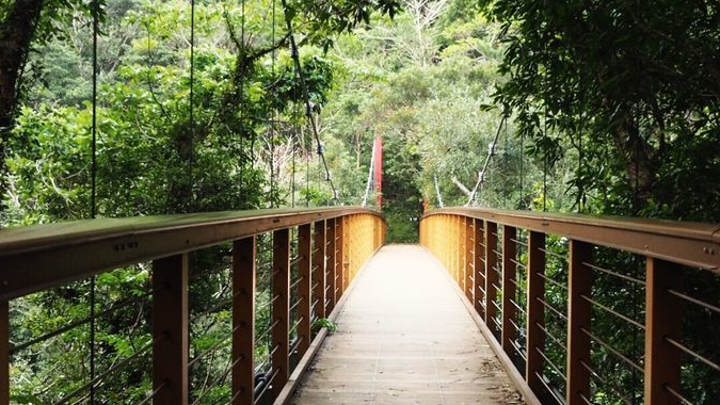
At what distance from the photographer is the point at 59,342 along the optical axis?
7259 millimetres

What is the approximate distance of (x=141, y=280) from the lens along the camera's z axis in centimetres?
662

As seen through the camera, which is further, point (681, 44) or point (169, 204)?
point (169, 204)

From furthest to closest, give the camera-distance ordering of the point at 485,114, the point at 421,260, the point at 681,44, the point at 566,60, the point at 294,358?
the point at 485,114 > the point at 421,260 > the point at 294,358 > the point at 566,60 > the point at 681,44

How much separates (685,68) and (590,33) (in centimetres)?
34

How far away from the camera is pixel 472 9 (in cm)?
627

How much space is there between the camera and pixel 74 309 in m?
6.61

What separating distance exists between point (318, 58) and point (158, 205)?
2.59 meters

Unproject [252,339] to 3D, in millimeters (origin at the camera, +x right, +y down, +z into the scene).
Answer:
(-332, 424, 2620)

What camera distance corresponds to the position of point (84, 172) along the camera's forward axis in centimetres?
779

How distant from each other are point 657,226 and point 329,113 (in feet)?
59.6

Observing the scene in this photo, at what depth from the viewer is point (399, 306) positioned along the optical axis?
6.76 meters

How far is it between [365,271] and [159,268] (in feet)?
27.5

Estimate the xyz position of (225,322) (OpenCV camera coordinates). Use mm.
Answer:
(-1119, 1005, 7096)

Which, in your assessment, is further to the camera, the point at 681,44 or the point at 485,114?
the point at 485,114

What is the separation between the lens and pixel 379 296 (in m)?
7.42

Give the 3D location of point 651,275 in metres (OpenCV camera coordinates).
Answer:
(0.64, 0.16, 1.83)

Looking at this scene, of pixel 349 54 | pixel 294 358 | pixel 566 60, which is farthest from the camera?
pixel 349 54

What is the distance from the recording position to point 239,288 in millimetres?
2616

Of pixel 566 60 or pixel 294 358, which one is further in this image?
pixel 294 358

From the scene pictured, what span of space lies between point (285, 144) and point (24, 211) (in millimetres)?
4767

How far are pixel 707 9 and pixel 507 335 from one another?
1949 mm

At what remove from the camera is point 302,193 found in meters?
12.4
